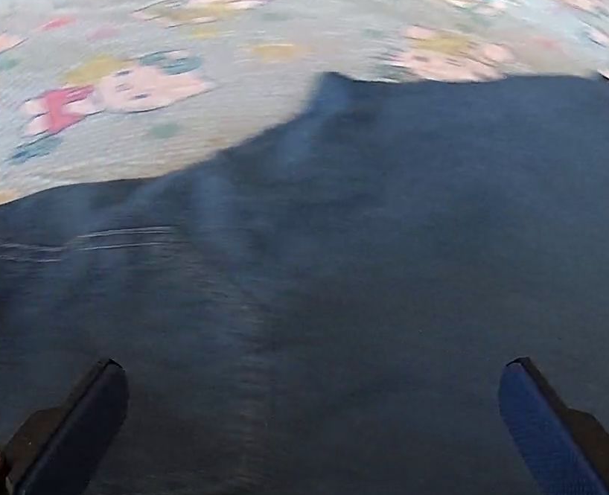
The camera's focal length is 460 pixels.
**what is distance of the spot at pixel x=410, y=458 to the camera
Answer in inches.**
5.0 in

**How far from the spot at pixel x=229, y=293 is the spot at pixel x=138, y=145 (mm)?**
113 mm

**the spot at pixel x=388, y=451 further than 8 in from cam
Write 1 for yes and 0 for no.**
0

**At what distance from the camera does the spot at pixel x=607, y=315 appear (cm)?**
15.8 cm

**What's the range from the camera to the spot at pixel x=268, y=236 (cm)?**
17.2 cm

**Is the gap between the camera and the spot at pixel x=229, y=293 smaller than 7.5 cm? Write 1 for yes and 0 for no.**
0

